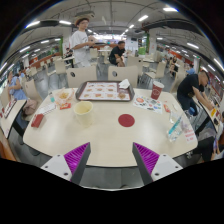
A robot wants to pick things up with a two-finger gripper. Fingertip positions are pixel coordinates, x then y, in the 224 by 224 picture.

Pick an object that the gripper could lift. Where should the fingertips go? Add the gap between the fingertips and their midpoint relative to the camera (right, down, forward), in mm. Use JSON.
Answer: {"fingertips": [[74, 117], [94, 115]], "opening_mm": 90, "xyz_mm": [-126, 21, 377]}

